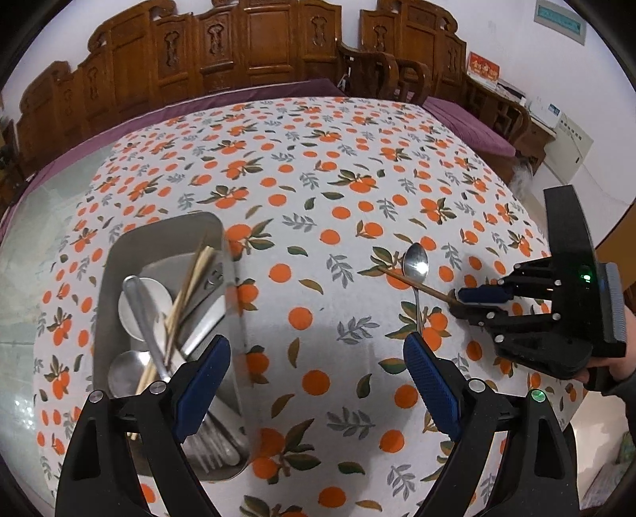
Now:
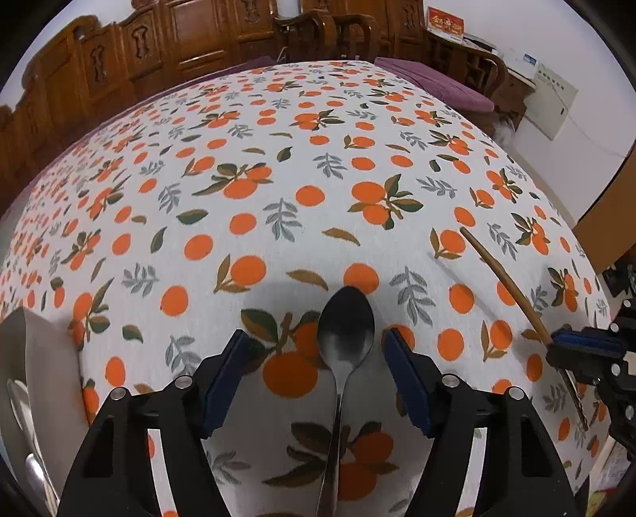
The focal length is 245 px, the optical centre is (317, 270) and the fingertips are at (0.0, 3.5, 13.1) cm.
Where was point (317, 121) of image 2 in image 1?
[395, 155]
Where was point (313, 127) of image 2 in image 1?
[394, 159]
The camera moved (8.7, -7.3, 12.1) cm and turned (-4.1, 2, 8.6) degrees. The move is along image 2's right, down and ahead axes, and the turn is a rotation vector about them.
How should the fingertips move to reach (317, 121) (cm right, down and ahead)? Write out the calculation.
In image 1: (395, 155)
Lens distortion: too large to triangulate
Depth ≈ 23.2 cm
Right of the camera ≈ 0.0 cm
Down from the camera ≈ -16.3 cm
From the fingertips = (right, down, depth) − fingertips = (0.0, -16.3, 23.2) − (0.0, 3.5, 13.1) = (0.0, -19.8, 10.1) cm
If I closed now, would that point be between the fingertips? no
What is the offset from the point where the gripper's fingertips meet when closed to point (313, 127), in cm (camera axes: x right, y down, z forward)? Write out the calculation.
In image 1: (394, 159)
Lens distortion: too large to triangulate
Depth ≈ 22.4 cm
Right of the camera ≈ -0.4 cm
Down from the camera ≈ -14.9 cm
From the fingertips = (right, down, depth) − fingertips = (-0.4, -14.9, 22.4) − (0.0, 3.5, 13.1) = (-0.4, -18.4, 9.3) cm
If I closed now, would that point be between the fingertips? no
